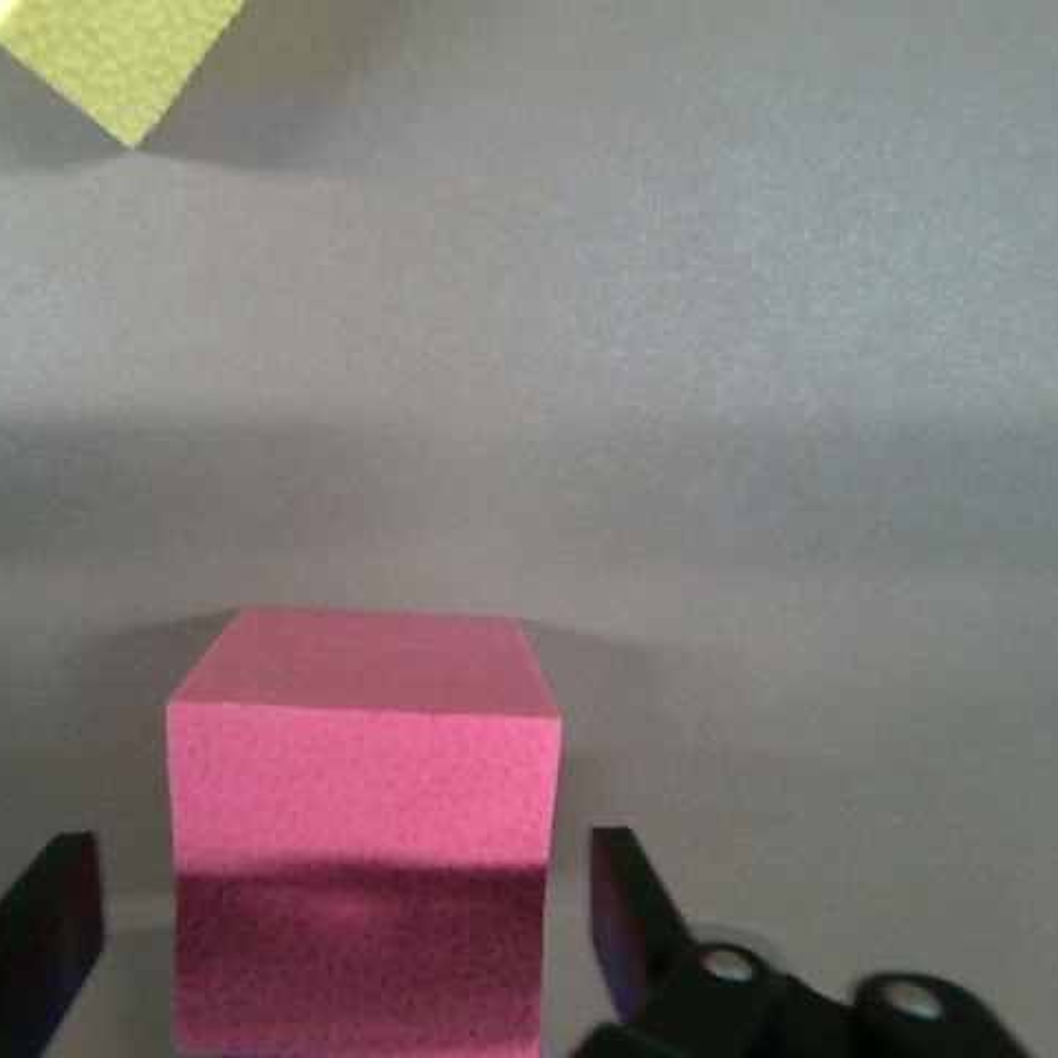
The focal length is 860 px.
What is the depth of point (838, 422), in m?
0.173
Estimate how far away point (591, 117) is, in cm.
16.5
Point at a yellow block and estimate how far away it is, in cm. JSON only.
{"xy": [117, 56], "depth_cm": 13.9}
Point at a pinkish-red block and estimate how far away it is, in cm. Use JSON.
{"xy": [362, 759], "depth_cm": 12.3}
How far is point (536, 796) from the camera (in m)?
0.123
